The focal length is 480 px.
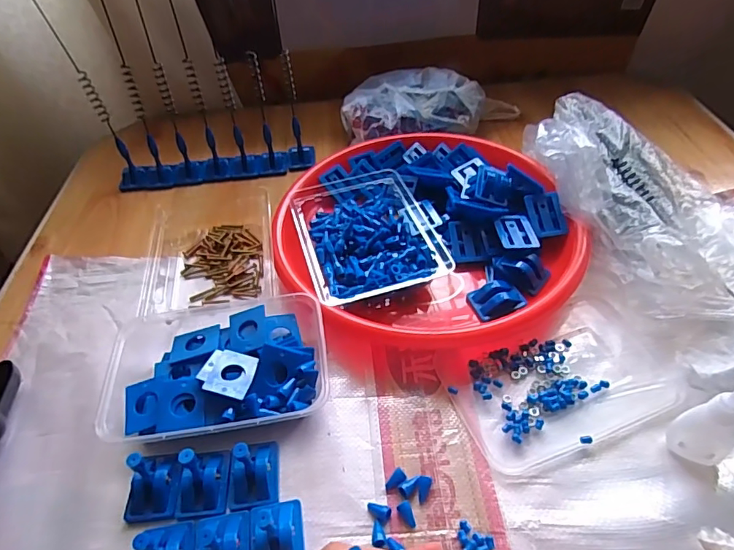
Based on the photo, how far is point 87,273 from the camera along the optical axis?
50.4 centimetres

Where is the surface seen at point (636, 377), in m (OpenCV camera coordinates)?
(0.212, 0.081, 0.381)

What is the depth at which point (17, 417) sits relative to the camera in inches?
15.45

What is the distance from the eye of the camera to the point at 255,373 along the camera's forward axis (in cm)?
37.2

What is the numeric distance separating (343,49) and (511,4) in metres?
0.251

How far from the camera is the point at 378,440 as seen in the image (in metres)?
0.360

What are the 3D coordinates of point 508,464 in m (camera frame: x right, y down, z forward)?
(0.100, 0.134, 0.342)

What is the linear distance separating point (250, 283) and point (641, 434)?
1.167 feet

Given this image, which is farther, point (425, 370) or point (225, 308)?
point (225, 308)

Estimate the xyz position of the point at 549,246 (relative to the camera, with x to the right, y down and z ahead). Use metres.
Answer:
(0.181, -0.029, 0.480)

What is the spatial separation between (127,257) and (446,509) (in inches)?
16.17

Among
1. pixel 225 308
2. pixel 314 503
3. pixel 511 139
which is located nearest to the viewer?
pixel 314 503

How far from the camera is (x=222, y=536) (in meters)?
0.306

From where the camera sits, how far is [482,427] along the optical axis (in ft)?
1.187

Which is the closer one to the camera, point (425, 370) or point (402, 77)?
point (425, 370)

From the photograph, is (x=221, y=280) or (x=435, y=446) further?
(x=221, y=280)

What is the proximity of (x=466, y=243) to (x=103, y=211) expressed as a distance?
0.428 metres

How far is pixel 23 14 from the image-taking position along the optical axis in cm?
59.3

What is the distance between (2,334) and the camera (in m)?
0.455

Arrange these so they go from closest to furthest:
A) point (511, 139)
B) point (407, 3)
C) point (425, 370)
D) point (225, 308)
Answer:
point (425, 370) < point (225, 308) < point (511, 139) < point (407, 3)

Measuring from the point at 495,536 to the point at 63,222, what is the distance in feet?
1.826

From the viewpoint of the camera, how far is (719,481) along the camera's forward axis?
32.8cm

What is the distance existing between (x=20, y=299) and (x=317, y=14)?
0.572 m
